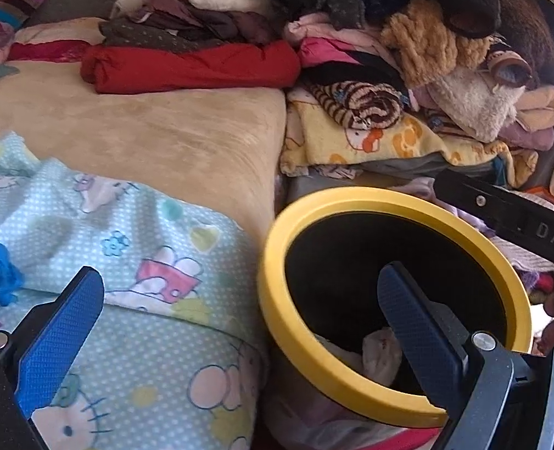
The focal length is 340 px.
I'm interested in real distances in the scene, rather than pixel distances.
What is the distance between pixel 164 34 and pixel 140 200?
1.936 feet

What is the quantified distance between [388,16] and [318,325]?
68.3cm

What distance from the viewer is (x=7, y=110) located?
511mm

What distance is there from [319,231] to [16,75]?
998 millimetres

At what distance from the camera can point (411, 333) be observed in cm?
9.2

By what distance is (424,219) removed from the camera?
0.376 meters

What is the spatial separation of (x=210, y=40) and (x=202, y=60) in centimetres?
11.3

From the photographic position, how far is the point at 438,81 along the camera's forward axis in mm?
713

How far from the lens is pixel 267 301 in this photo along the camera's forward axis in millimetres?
236

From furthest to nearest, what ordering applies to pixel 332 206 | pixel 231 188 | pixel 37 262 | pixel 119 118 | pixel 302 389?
pixel 119 118
pixel 231 188
pixel 332 206
pixel 302 389
pixel 37 262

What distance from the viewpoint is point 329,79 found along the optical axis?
30.57 inches

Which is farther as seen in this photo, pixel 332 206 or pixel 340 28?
pixel 340 28

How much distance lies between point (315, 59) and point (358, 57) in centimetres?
11.2

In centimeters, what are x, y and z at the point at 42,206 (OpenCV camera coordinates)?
(-23.3, -1.1, 27.8)

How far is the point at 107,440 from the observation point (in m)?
0.151

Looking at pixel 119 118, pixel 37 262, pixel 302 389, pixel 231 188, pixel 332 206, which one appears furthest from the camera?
pixel 119 118

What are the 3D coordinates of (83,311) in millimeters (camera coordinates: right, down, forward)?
(-59, 29, 91)

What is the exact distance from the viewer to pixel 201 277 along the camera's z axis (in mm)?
270

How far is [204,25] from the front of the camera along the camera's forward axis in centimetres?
76.0

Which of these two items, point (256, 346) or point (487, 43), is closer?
point (256, 346)

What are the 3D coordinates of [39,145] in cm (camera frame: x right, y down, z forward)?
(-36.5, -11.3, 41.9)

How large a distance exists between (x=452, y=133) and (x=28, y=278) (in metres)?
0.919

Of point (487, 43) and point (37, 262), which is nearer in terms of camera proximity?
point (37, 262)
